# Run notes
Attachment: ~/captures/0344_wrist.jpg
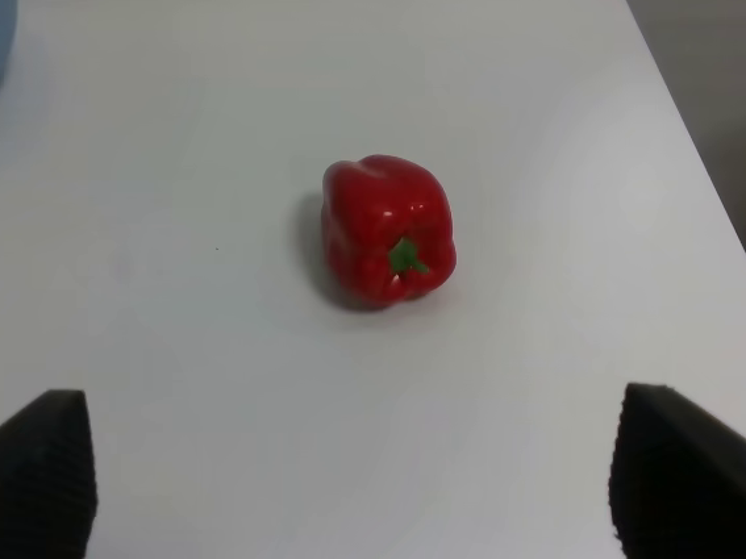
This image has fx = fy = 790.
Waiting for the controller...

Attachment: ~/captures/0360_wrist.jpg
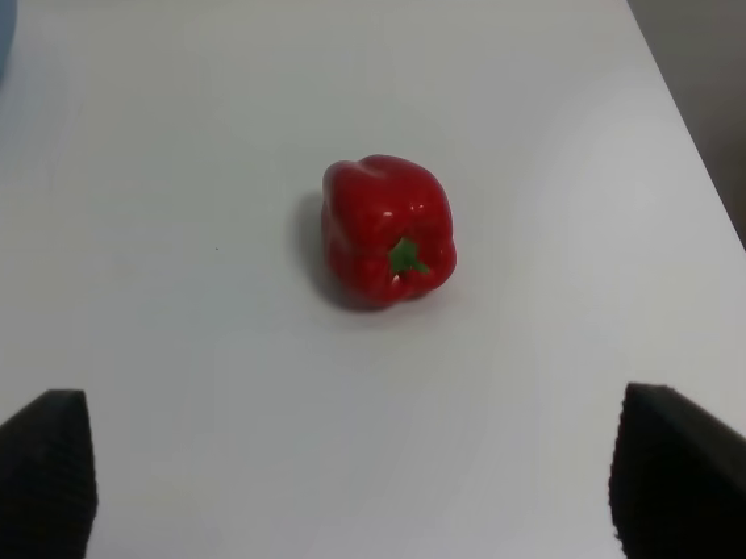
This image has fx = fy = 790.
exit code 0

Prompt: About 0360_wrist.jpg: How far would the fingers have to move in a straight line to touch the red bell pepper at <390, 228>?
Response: 315 mm

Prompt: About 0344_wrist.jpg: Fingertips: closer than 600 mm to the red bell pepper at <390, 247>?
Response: yes

